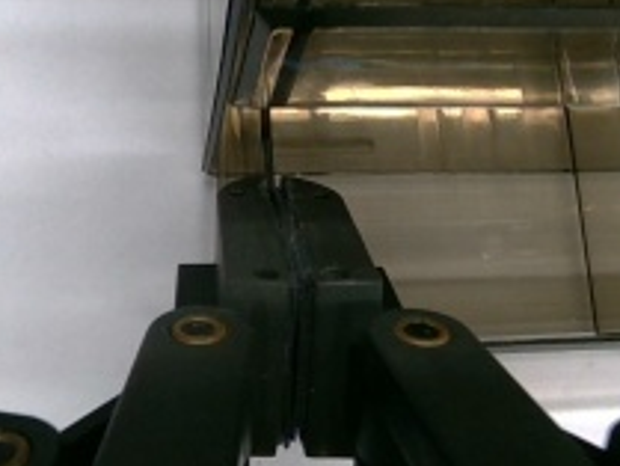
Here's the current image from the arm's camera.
range to the spot at [140, 155] (mm) ... 134
closest to lens, the spot at [149, 274] or the spot at [327, 434] ... spot at [327, 434]
camera proximity the spot at [146, 414] vs the box at pixel [553, 170] ... spot at [146, 414]
true distance the box at pixel [553, 170] to the spot at [470, 277] (mm) ... 30
the spot at [45, 69] → the spot at [327, 434] length (mm) ... 99
spatial distance the spot at [532, 99] to the spot at [140, 155] (mm) ... 86
range to the spot at [532, 99] (mm) ... 146
range to the spot at [470, 277] (mm) ... 134
